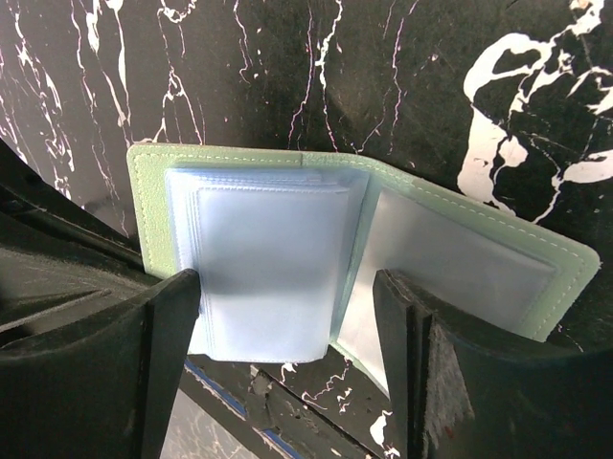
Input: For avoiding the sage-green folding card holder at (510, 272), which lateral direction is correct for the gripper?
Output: Left.
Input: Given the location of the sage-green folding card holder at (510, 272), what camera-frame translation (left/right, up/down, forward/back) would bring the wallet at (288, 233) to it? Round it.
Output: 3 in to the right, 0 in down, 1 in back.
